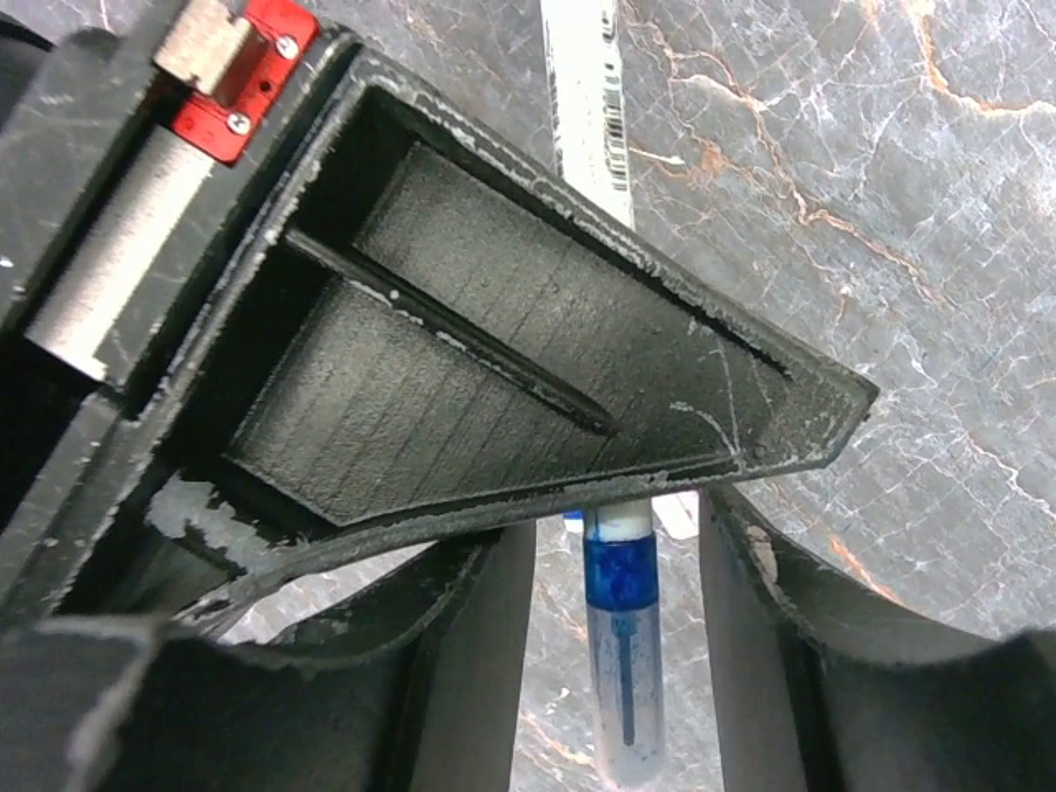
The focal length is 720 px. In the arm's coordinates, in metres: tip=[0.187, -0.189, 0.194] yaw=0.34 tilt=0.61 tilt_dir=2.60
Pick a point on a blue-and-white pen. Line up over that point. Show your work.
Blue-and-white pen: pixel (621, 543)
Going straight down, the gripper lands at: (797, 278)
Gap right in the picture ≈ 0.012 m (measured parallel to the ground, though from here the point appears left of the landing spot)
Gap up in the picture ≈ 0.004 m
Picture right, in the arm's axes = (cos(yaw), sin(yaw)) = (cos(0.34), sin(0.34)) = (0.943, 0.333)
Picture up, in the arm's axes = (-sin(yaw), cos(yaw)) = (-0.333, 0.943)
Move = gap right * picture right + gap up * picture up = 0.012 * (0.943, 0.333) + 0.004 * (-0.333, 0.943) = (0.010, 0.008) m
Goal = tip + move = (0.187, -0.189) + (0.010, 0.008) = (0.197, -0.181) m
Distance to move = sqrt(0.010^2 + 0.008^2) = 0.013 m
Lined up before the move (within 0.02 m)? 0.013 < 0.02, so yes
